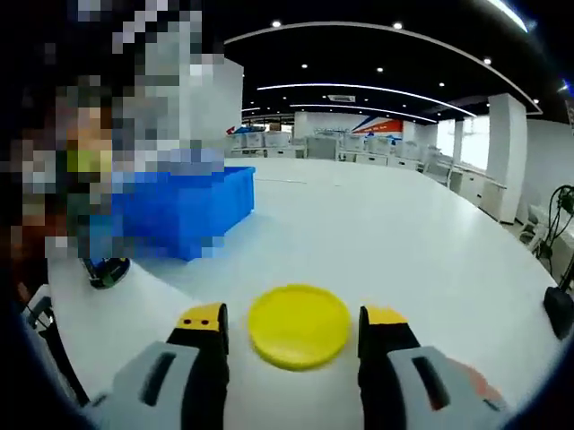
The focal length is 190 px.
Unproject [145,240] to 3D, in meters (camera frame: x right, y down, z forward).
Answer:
(-0.206, 0.034, 0.194)

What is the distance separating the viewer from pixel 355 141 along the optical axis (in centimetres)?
223.2

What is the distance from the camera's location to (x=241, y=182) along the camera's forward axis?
0.25 m

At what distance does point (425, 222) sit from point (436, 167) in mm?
2475

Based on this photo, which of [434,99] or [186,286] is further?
[434,99]

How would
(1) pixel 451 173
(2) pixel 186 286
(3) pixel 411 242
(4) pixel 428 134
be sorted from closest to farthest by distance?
(2) pixel 186 286 < (3) pixel 411 242 < (1) pixel 451 173 < (4) pixel 428 134

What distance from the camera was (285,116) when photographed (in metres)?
5.41

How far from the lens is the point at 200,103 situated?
2.20m

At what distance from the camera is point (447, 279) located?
0.15 m

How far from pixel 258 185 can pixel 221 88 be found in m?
3.16

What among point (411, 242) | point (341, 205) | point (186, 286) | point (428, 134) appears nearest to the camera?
point (186, 286)

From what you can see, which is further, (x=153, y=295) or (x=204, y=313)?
(x=153, y=295)

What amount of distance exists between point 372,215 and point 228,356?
0.29 metres

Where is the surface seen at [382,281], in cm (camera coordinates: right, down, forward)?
(7.9, 6.2, 15.7)

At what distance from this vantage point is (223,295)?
5.54 inches

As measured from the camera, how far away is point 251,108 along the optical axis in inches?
211.85

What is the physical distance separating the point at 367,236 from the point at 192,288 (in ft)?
0.69

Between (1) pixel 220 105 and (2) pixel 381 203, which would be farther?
(1) pixel 220 105

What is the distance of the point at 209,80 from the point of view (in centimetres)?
217.9

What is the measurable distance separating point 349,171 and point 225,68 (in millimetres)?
3328

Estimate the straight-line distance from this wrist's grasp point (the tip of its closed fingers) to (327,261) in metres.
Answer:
0.07

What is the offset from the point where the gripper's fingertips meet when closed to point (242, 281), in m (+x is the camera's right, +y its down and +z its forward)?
(-0.061, 0.004, 0.031)

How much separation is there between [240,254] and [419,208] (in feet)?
1.16

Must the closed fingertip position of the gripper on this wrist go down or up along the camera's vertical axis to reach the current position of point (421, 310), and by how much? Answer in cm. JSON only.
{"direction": "down", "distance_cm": 2.3}

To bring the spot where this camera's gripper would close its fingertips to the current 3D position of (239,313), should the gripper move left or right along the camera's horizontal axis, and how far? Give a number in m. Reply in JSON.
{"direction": "left", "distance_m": 0.056}

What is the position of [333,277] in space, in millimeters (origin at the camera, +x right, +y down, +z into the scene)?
(32, 57, 166)

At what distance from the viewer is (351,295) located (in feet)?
0.47
